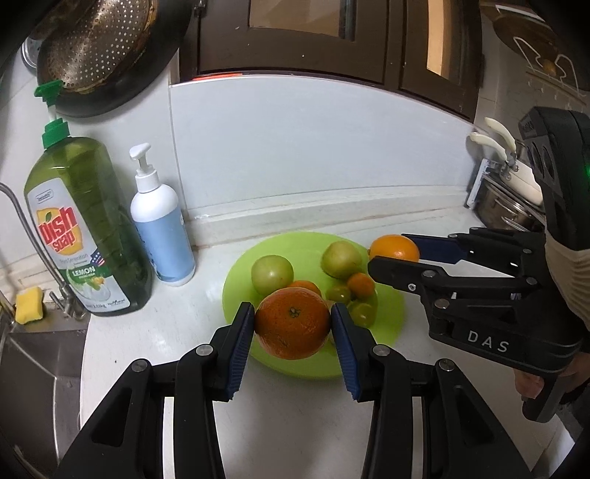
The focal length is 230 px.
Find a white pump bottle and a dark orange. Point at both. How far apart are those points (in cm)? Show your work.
White pump bottle: at (162, 228), depth ≈ 22.0 cm
Dark orange: at (292, 327), depth ≈ 10.4 cm
Offset across the image ≈ 15.6 cm
Depth offset = 22.0 − 10.4 = 11.6 cm
Straight-line distance = √(offset across the image² + depth offset²) = √(15.6² + 11.6²) = 19.4 cm
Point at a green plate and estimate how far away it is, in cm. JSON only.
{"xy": [313, 368], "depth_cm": 19.4}
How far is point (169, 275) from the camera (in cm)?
26.1
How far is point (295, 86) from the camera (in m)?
0.25
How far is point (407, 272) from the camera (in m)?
0.12
